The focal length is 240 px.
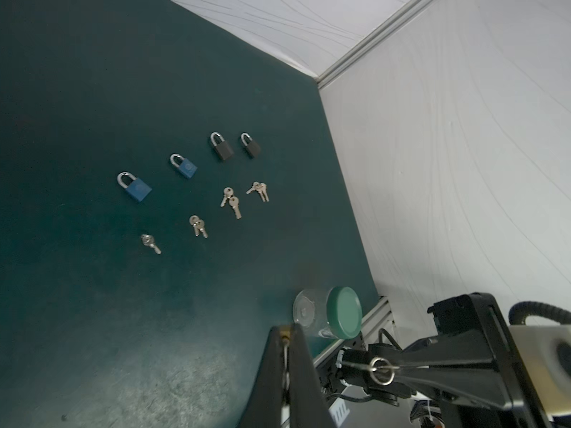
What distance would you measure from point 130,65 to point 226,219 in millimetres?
281

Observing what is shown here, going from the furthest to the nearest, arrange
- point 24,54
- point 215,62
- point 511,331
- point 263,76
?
point 263,76, point 215,62, point 24,54, point 511,331

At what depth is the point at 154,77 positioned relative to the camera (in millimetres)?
402

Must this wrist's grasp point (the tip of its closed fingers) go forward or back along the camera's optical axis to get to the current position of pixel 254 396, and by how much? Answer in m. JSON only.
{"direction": "back", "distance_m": 0.028}

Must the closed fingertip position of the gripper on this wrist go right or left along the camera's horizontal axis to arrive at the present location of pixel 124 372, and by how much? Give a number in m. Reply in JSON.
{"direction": "left", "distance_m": 0.187}

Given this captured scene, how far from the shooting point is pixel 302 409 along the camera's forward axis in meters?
0.064

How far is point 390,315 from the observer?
0.767 metres

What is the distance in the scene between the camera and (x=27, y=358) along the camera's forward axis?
9.28 inches

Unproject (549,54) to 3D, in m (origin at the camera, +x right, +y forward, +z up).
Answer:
(0.562, 0.507, 0.318)

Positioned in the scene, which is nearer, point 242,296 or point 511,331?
point 511,331

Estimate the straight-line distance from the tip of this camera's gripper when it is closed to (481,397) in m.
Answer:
0.167

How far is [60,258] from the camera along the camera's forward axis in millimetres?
268

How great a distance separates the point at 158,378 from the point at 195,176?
10.86 inches

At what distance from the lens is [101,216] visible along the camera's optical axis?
0.304 metres

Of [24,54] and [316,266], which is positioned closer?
[24,54]

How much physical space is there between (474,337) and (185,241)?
354 mm

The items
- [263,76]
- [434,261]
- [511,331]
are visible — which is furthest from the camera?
[434,261]

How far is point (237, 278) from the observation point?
0.421m

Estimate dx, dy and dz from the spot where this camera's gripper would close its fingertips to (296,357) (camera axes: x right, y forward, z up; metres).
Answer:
(0.006, -0.016, 0.004)

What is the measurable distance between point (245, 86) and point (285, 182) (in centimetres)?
23.4

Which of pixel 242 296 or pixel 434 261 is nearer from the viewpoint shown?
pixel 242 296

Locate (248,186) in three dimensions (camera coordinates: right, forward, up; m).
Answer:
(-0.076, 0.491, 0.054)

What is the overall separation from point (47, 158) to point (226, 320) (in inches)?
12.18

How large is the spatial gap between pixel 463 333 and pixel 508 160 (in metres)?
0.574

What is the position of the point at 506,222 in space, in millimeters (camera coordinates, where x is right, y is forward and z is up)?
(522, 576, -17)

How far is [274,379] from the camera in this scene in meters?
0.073

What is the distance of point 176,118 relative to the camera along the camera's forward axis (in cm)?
41.1
